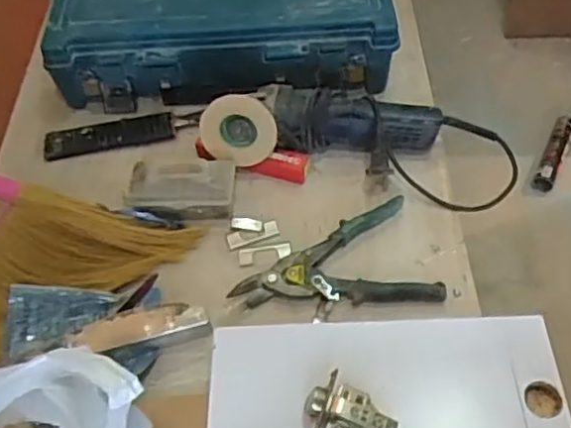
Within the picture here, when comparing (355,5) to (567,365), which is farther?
(567,365)

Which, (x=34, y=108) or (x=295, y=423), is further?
(x=34, y=108)

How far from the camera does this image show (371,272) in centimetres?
74.8

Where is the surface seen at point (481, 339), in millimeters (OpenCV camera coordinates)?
(199, 126, 652)

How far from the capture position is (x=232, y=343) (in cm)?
67.0

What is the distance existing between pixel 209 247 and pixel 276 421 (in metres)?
0.245

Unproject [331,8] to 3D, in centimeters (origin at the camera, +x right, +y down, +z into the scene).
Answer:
(6.2, -27.8, 85.2)

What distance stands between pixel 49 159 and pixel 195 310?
34.0 cm

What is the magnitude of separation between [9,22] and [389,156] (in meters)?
0.901

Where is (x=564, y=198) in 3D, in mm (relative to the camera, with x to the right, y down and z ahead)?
(642, -36, 1455)

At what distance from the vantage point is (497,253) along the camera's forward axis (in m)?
1.391

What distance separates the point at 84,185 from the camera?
2.799ft

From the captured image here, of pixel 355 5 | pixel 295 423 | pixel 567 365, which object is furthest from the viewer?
pixel 567 365

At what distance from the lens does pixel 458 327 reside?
26.02 inches

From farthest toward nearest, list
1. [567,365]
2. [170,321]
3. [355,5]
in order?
[567,365] > [355,5] > [170,321]

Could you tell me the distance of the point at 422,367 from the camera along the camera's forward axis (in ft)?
2.100

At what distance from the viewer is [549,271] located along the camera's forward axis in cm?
136.8

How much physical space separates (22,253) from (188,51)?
33.4 cm

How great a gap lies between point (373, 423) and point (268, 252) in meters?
0.247

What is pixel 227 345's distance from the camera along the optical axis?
0.669 metres

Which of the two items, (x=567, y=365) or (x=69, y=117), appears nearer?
(x=69, y=117)

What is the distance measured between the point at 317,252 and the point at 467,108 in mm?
974

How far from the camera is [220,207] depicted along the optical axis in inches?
31.37
